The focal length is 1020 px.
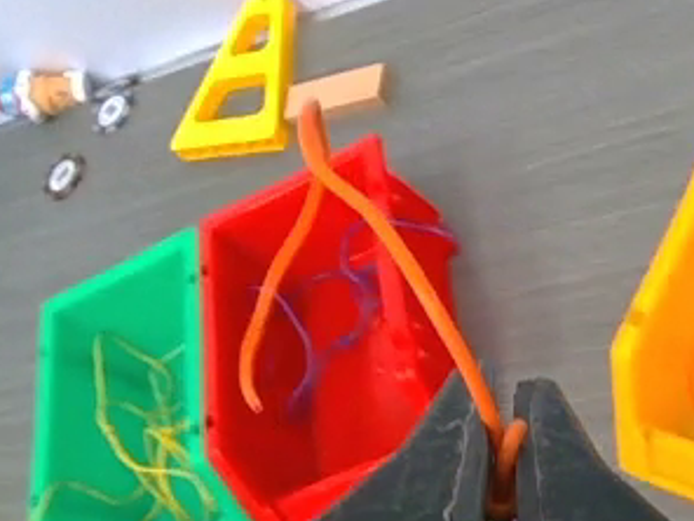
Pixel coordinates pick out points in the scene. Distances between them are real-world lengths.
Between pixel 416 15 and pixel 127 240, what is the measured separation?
0.260 meters

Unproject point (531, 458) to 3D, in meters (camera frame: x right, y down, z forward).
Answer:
(0.019, 0.021, 0.104)

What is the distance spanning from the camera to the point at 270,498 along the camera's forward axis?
0.518 m

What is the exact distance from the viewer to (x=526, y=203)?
1.816 ft

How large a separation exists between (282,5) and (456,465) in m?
0.663

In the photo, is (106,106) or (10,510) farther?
(106,106)

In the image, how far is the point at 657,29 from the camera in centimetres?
54.7

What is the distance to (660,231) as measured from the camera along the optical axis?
49.6cm

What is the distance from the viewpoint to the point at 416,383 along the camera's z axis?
0.539 meters

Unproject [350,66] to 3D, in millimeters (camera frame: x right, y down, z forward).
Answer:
(6, -129, 689)

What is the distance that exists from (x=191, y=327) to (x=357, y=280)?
0.096 meters

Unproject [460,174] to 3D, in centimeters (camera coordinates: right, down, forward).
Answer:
(6.8, -5.0, 59.1)

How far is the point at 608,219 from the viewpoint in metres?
0.517

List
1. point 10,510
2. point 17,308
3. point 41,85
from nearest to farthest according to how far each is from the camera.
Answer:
point 10,510 < point 17,308 < point 41,85

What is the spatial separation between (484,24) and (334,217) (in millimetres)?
164

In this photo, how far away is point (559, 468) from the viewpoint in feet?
0.330

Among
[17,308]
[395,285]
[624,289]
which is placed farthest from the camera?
[17,308]

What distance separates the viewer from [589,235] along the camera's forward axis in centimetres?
51.9

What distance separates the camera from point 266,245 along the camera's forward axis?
58.1 centimetres

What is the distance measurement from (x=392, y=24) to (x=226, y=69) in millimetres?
130

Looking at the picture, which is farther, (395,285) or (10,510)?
(10,510)

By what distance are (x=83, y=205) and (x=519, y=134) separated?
0.371 meters

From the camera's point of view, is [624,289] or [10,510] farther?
[10,510]
